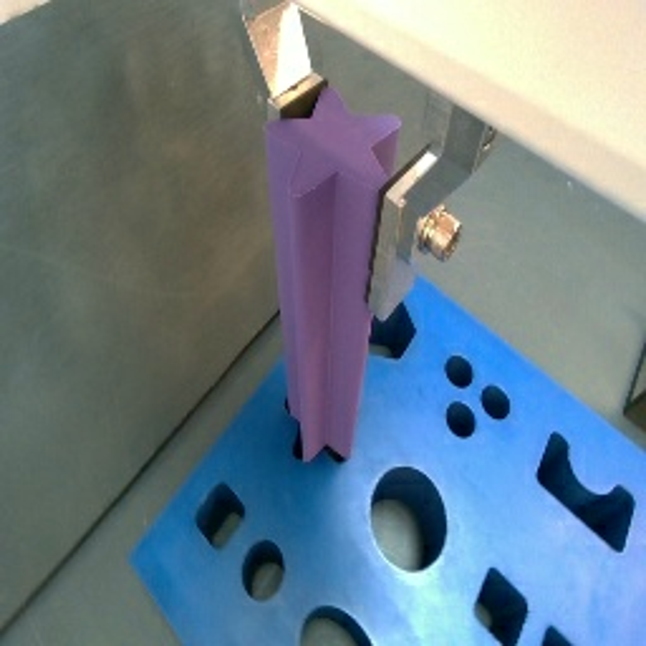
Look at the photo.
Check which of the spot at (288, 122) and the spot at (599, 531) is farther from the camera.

spot at (599, 531)

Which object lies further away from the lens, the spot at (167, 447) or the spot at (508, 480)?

spot at (167, 447)

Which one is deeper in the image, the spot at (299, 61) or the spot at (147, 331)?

spot at (147, 331)

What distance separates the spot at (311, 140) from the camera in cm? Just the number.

12.2

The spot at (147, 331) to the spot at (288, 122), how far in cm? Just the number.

18.2

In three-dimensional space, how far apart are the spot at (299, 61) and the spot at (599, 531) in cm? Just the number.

27.1

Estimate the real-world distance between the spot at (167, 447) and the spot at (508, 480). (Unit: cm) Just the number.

22.6

